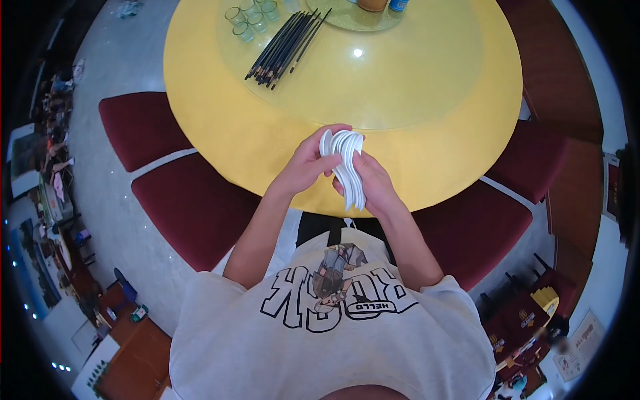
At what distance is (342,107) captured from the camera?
1.757ft

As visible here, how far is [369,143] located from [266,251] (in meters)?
0.393

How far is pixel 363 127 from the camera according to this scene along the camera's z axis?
54.9 centimetres

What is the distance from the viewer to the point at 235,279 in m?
0.337

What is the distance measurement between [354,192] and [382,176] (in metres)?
0.056

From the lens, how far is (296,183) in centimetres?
30.8

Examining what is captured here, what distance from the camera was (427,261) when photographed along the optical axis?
0.327 m

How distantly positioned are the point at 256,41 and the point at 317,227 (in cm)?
63.6

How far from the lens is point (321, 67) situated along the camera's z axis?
0.503 meters

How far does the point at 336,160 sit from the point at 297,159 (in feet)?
0.203

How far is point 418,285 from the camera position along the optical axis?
336mm

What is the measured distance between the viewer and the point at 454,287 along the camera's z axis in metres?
0.293

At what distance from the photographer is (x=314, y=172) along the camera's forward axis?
0.295 metres

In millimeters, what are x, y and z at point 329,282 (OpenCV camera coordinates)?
(14, 143, 323)

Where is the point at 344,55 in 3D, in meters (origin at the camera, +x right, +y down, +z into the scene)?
(0.066, -0.405, 0.488)

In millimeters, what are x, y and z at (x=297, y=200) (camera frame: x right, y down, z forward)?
(-72, 12, 631)
